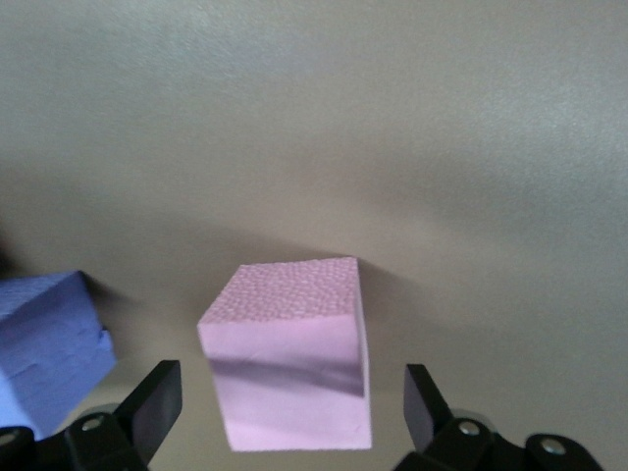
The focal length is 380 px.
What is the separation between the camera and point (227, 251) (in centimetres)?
19.7

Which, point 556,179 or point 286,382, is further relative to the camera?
point 556,179

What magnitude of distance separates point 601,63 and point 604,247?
8.1 cm

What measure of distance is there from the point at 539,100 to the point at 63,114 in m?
0.22

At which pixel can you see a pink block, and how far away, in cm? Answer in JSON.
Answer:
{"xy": [289, 354], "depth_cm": 14.2}

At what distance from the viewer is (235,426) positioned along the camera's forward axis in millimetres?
155

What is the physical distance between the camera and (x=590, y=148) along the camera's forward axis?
0.532 feet

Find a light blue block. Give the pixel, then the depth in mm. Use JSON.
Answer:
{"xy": [49, 343], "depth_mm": 186}

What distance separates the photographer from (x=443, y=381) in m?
0.21

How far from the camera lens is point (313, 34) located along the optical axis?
0.16 metres

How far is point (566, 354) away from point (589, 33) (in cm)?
15.0

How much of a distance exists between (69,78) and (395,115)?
152mm

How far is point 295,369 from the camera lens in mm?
143

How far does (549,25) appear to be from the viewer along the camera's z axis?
14.9 cm

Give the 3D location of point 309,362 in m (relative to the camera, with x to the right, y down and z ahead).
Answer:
(-0.003, 0.046, 0.142)

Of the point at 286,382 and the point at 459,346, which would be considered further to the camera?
the point at 459,346

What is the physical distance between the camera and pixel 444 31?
0.15m

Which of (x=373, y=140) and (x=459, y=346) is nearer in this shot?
(x=373, y=140)

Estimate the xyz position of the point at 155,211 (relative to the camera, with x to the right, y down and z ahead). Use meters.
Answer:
(-0.082, -0.014, 0.193)
